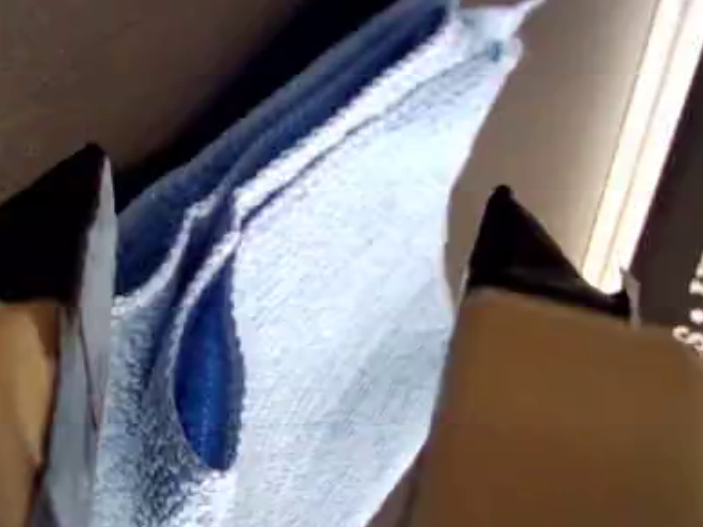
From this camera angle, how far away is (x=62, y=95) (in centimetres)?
14.9

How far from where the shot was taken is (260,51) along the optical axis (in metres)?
0.186

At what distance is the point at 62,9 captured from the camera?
0.465 feet

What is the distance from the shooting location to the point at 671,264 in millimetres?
720

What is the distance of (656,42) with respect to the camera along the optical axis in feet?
1.687

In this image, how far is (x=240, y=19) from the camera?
6.96 inches

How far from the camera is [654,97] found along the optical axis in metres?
0.551

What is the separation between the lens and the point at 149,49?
0.161 metres

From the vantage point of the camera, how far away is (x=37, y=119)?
0.147 meters
